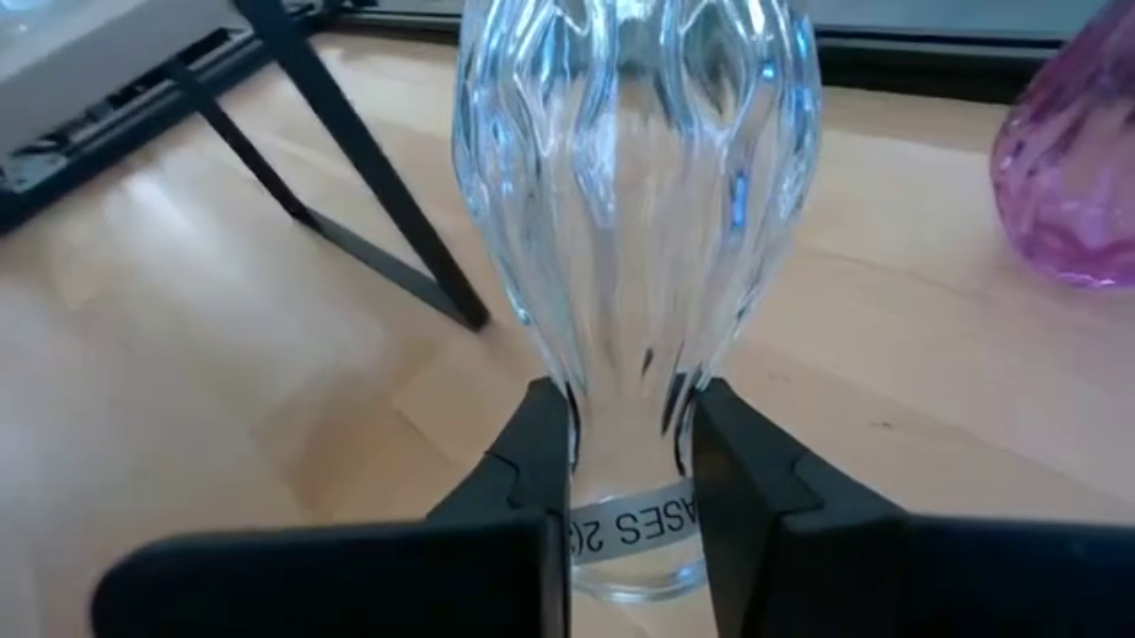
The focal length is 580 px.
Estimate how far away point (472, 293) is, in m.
0.234
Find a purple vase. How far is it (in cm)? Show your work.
Position in the image: (1061, 169)
Edge pixels: (1063, 50), (1063, 279)
Size in the image = 279 - 50 = 229 px
Physical size ≈ 6.3 cm
Depth = focal length * physical size / size in the image = 580 * 6.3 / 229 = 16.0 cm
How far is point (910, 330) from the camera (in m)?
0.177
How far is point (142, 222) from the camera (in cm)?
46.1
